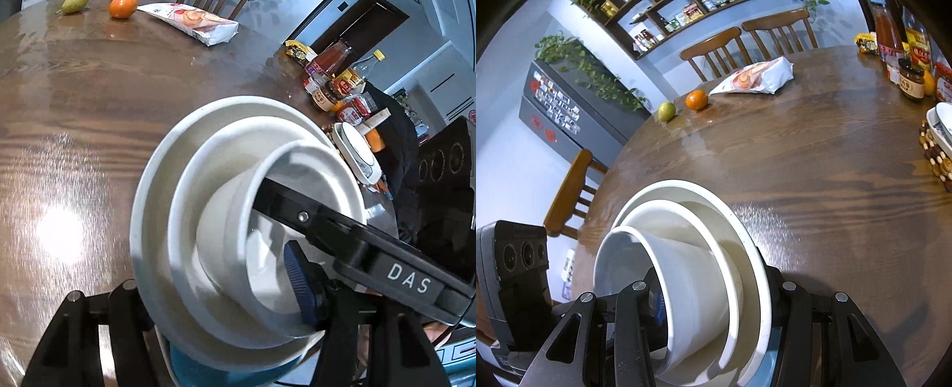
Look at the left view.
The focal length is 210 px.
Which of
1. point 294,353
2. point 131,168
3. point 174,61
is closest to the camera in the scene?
point 294,353

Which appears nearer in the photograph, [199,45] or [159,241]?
[159,241]

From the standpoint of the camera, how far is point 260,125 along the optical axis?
94mm

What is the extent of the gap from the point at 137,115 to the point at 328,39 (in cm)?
384.3

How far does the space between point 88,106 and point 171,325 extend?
0.754ft

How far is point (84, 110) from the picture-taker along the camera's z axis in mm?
166

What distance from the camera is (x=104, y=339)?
0.104m

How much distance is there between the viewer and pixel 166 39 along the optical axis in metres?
0.291

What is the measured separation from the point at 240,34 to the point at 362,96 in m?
0.431

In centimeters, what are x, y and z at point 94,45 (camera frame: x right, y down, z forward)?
(-22.6, -23.2, 20.1)

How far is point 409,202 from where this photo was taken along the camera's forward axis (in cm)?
58.4

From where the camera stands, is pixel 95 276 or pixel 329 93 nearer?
pixel 95 276

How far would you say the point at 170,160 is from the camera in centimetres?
7.8

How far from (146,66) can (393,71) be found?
2917 millimetres

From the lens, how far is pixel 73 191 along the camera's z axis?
13.7 cm

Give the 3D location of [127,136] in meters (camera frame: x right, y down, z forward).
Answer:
(-0.113, -0.058, 0.185)

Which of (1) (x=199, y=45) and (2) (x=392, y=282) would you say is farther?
(1) (x=199, y=45)

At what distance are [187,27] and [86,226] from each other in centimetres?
39.1

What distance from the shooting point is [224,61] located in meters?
0.348

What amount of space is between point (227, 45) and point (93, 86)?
0.333m

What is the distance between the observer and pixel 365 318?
62 mm

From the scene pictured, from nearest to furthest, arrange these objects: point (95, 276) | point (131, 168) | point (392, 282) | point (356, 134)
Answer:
1. point (392, 282)
2. point (95, 276)
3. point (131, 168)
4. point (356, 134)

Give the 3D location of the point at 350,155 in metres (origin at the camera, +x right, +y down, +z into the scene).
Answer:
(0.212, -0.071, 0.343)
